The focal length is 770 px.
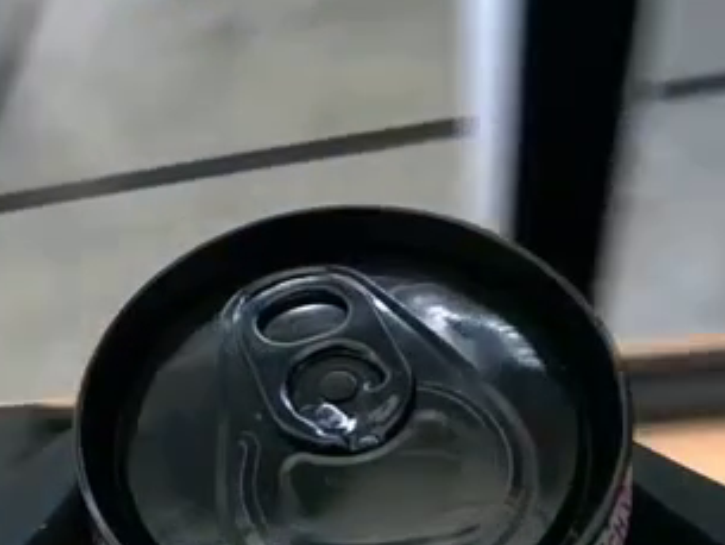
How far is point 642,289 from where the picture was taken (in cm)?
148.0

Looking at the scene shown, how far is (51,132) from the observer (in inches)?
77.52

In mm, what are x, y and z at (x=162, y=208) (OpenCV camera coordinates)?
(-449, -144, 1682)

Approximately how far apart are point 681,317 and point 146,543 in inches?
57.74

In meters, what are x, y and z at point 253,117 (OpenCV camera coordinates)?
(-0.275, -0.378, 1.890)

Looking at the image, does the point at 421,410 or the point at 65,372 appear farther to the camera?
the point at 65,372

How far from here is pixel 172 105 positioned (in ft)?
6.470

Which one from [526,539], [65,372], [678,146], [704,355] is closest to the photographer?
[526,539]

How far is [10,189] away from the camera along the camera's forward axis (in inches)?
71.58

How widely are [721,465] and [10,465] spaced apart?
0.253 meters

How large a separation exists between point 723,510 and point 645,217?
1615 mm

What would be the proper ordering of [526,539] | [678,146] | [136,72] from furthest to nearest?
[136,72]
[678,146]
[526,539]

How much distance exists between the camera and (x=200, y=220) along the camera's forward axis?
1.641 m

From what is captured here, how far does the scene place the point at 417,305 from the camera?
0.089 m

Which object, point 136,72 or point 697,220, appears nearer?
point 697,220

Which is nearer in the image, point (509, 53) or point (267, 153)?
point (509, 53)

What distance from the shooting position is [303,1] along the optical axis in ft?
7.462

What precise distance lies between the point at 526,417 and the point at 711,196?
1682 mm

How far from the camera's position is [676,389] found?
0.905 feet

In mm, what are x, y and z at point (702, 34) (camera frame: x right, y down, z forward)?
(812, -576, 2051)

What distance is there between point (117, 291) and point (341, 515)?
1527 mm

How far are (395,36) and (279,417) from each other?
209.3 cm

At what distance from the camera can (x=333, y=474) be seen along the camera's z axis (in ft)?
0.247
